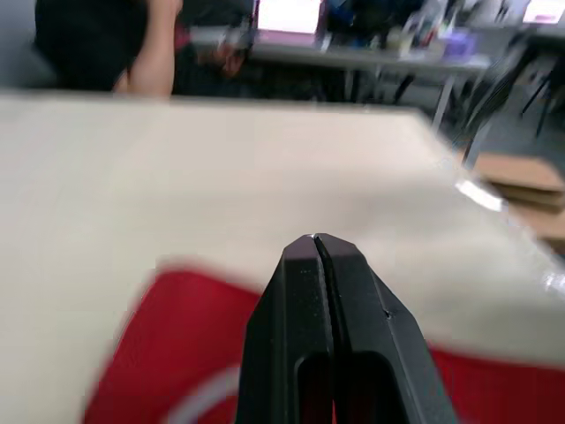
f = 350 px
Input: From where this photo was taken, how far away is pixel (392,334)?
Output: 0.061 m.
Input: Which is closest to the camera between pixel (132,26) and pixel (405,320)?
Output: Pixel (405,320).
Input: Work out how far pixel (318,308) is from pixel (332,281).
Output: 0.009 m.
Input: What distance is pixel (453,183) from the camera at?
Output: 0.444 m.
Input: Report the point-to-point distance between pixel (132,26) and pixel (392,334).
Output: 0.960 m.
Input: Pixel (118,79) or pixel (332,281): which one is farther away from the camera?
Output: Pixel (118,79).
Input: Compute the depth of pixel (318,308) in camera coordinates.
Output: 0.063 m.
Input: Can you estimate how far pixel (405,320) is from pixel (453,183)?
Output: 0.430 m.
